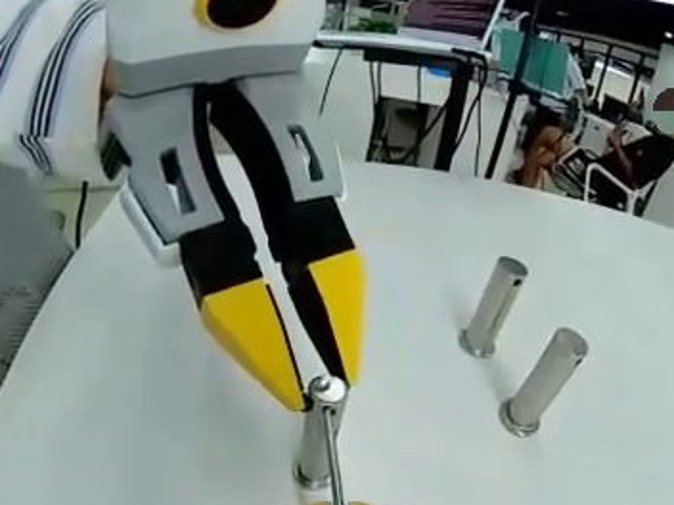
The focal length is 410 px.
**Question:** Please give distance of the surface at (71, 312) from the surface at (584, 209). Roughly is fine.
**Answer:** 670mm

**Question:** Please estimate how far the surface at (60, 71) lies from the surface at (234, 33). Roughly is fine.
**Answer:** 97mm

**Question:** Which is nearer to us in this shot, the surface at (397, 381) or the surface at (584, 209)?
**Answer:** the surface at (397, 381)

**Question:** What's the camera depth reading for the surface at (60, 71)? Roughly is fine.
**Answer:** 143mm

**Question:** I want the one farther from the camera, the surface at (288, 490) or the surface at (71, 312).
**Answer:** the surface at (71, 312)

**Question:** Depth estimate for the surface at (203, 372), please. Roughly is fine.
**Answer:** 202mm

